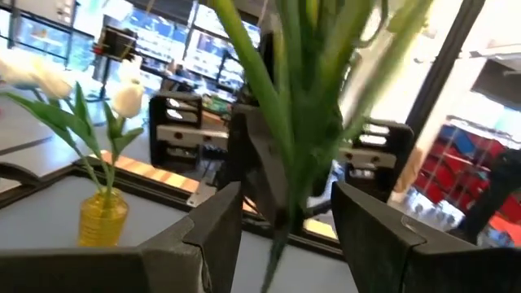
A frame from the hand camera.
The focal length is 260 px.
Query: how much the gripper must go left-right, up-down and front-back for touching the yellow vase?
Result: Left: 11 inches, down: 7 inches and forward: 11 inches.
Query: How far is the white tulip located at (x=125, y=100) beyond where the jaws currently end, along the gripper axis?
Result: 8 inches.
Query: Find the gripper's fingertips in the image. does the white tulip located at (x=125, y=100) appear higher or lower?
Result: Higher.
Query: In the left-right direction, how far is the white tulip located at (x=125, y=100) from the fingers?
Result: Left: 7 inches.
